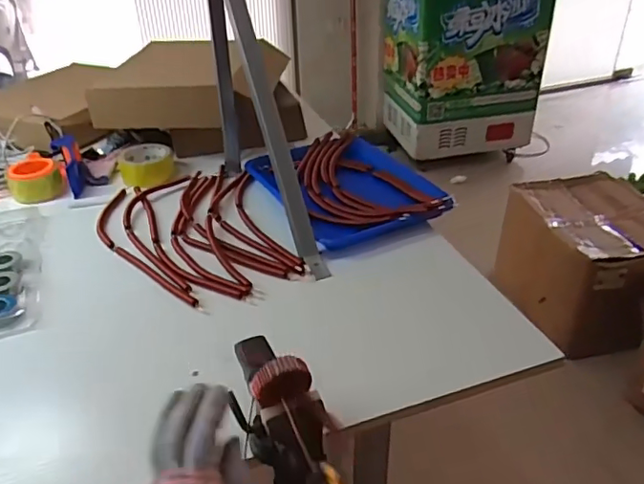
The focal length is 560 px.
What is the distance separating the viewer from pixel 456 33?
2.155 metres

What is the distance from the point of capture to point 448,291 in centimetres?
74.2

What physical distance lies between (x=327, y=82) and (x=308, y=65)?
123 mm

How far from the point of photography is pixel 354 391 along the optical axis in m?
0.658

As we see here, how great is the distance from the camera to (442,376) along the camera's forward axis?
2.136ft

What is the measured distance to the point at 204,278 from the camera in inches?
29.50

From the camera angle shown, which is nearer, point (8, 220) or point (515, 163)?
point (8, 220)

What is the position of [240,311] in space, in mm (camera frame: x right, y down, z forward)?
(-105, 89, 714)

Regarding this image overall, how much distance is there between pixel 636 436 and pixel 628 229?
564 mm

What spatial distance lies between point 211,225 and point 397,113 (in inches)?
74.32

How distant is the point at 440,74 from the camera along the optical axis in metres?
2.237

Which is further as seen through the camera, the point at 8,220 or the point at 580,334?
the point at 580,334

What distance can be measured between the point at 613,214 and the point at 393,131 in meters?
1.240

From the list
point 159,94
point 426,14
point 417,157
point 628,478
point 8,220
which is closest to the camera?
point 8,220

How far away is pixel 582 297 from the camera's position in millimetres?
1457

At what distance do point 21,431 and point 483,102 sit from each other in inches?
83.30

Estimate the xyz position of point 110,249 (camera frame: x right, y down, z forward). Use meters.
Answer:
(-0.310, 0.010, 0.813)

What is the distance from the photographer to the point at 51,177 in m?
0.967

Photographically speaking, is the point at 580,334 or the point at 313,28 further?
the point at 313,28

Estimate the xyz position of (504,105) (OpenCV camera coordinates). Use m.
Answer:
(0.770, -0.573, 2.337)

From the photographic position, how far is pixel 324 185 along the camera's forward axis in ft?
3.114

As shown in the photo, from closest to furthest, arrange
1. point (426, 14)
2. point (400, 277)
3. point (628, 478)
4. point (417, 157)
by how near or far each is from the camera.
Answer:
1. point (400, 277)
2. point (628, 478)
3. point (426, 14)
4. point (417, 157)

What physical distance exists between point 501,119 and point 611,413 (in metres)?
1.336
